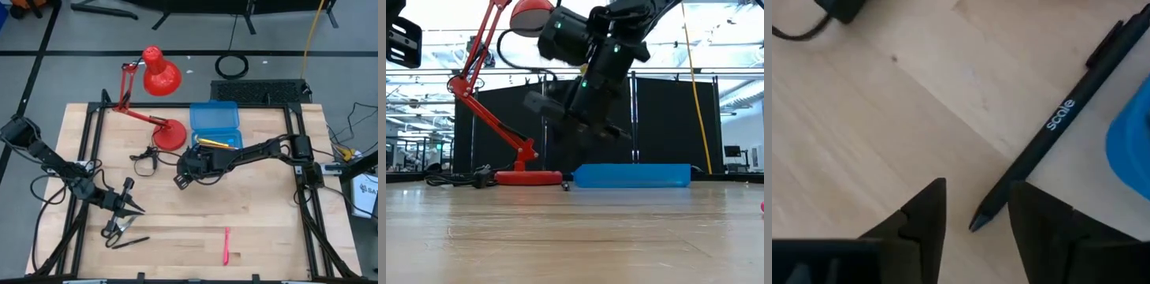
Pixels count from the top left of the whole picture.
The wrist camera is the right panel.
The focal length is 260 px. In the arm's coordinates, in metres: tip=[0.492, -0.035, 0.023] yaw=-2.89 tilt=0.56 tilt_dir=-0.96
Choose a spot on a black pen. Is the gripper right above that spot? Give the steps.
Black pen: pixel (1068, 118)
Going straight down, the gripper lands at: (982, 185)
Error right in the picture ≈ 0.044 m
Error up in the picture ≈ 0.033 m
Picture right, in the arm's axes = (cos(yaw), sin(yaw)) = (cos(-2.89), sin(-2.89)) = (-0.969, -0.249)
Picture up, in the arm's axes = (-sin(yaw), cos(yaw)) = (0.249, -0.969)
Move = error right * picture right + error up * picture up = 0.044 * (-0.969, -0.249) + 0.033 * (0.249, -0.969) = (-0.034, -0.043) m
New position = tip + move = (0.492, -0.035) + (-0.034, -0.043) = (0.458, -0.078) m
Distance to move = sqrt((-0.034)^2 + (-0.043)^2) = 0.055 m
Lined up (within 0.02 m)? 0.055 >= 0.02, so no
